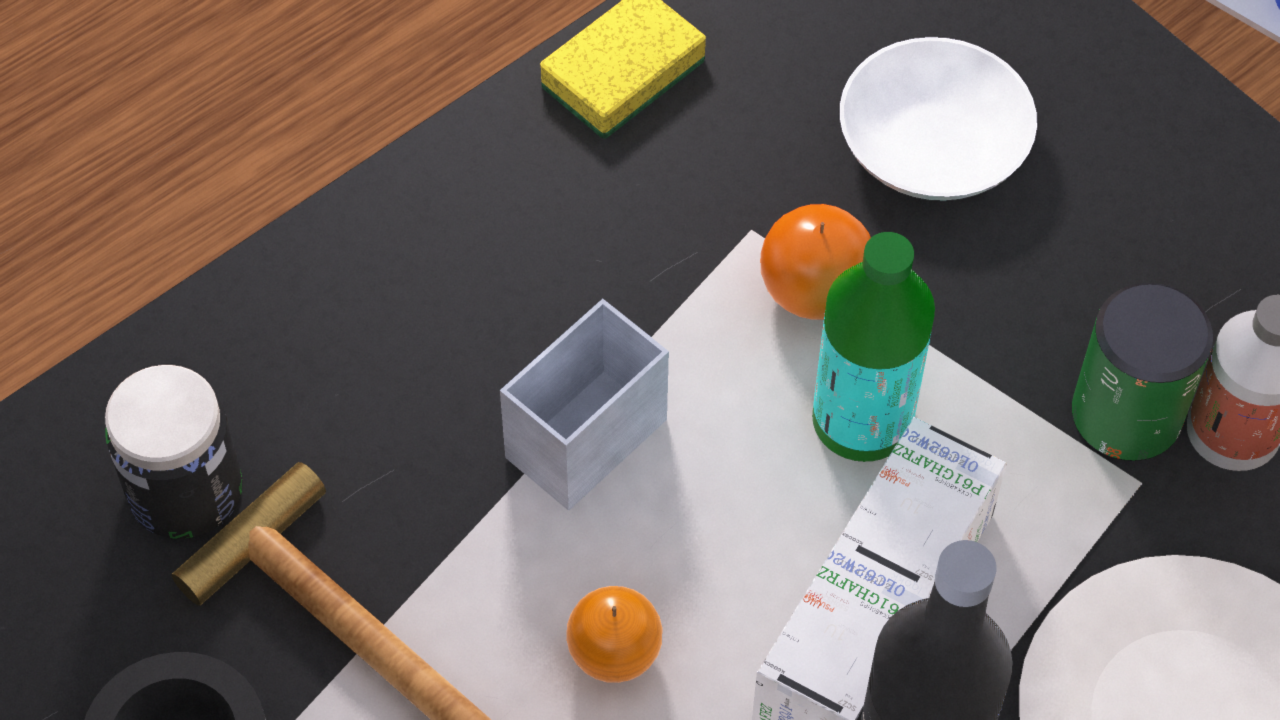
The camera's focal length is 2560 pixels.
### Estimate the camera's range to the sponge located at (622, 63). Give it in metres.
1.83 m.

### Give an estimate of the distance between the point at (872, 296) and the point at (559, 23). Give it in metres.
1.43 m.

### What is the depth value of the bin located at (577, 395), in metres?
1.71 m.

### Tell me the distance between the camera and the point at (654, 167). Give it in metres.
1.82 m.

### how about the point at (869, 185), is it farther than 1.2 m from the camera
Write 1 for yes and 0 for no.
1

